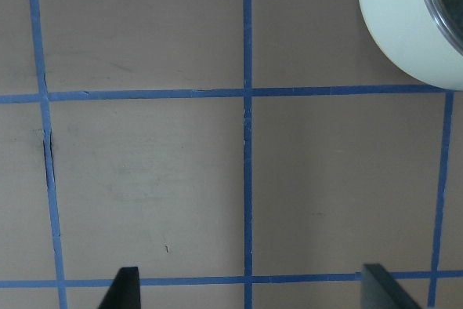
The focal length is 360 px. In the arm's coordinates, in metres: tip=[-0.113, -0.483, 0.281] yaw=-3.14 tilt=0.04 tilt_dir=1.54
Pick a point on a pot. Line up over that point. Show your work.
Pot: pixel (413, 24)
Going straight down, the gripper lands at: (229, 156)
Gap right in the image ~ 0.154 m
Gap up in the image ~ 0.133 m
Image right, in the arm's axes = (cos(yaw), sin(yaw)) = (cos(-3.14), sin(-3.14)) = (-1.000, -0.002)
Image up, in the arm's axes = (-sin(yaw), cos(yaw)) = (0.002, -1.000)
Move = gap right * image right + gap up * image up = 0.154 * (-1.000, -0.002) + 0.133 * (0.002, -1.000) = (-0.154, -0.133) m
New position = tip + move = (-0.113, -0.483) + (-0.154, -0.133) = (-0.267, -0.616) m
Distance to move = sqrt((-0.154)**2 + (-0.133)**2) = 0.203 m
Lined up before moving (within 0.02 m)? 0.203 >= 0.02, so no
